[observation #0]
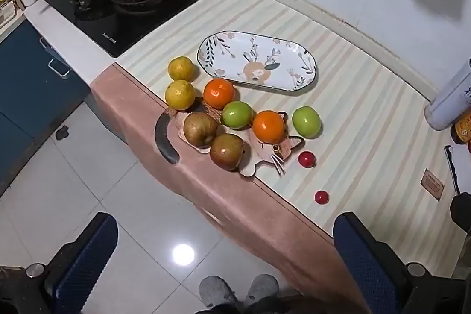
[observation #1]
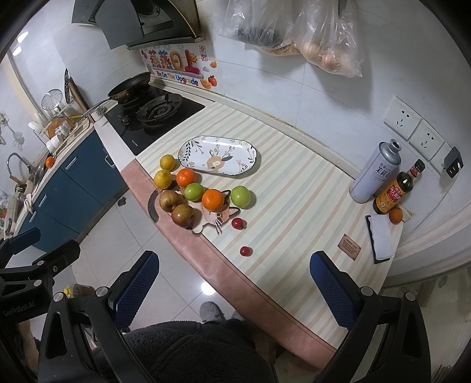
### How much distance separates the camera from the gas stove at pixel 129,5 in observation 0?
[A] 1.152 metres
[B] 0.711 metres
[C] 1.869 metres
[B] 0.711 metres

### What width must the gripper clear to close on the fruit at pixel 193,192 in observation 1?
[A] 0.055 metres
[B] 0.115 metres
[A] 0.055 metres

